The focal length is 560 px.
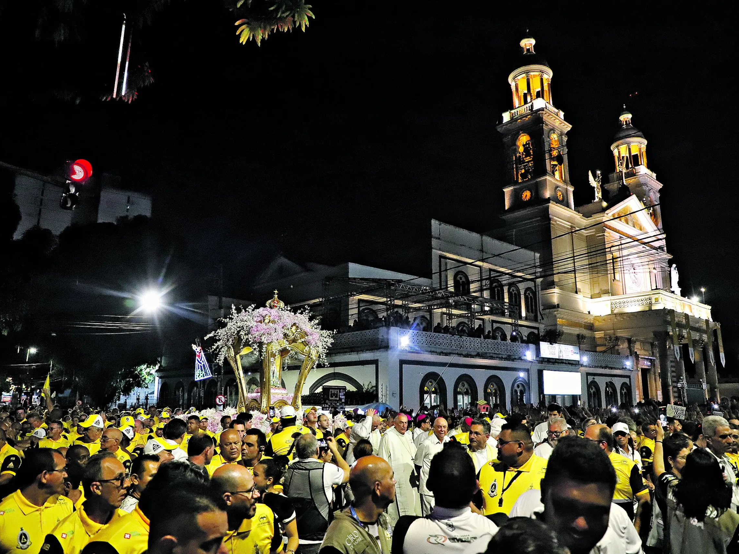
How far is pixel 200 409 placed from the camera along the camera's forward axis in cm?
1960

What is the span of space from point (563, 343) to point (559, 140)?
19.0m

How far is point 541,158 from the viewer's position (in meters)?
51.1

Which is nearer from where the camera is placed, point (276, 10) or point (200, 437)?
point (276, 10)

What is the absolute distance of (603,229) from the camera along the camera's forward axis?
173 feet

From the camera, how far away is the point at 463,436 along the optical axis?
895cm

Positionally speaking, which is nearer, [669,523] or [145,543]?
[145,543]

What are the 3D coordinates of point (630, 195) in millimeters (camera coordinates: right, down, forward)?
(26137, -8184, 56215)

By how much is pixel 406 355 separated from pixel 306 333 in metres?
10.9

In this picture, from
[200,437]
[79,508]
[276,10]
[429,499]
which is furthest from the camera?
[429,499]

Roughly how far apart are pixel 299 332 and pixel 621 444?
12.5 m

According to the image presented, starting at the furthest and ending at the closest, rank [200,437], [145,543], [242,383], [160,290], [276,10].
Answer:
[160,290] > [242,383] > [200,437] > [276,10] > [145,543]

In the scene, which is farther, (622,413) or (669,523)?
(622,413)

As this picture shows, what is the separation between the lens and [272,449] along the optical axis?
8.65m

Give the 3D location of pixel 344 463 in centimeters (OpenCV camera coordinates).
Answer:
(-29, 217, 647)

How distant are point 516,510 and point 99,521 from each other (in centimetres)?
275

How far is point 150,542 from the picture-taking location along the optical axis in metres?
2.33

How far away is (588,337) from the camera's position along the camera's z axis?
50.1 meters

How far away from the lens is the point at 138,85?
518cm

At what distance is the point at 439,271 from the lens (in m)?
36.3

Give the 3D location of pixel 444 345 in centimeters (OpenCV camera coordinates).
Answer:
(399, 366, 2987)

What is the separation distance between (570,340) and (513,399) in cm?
1713

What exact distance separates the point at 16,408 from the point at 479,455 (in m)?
24.7
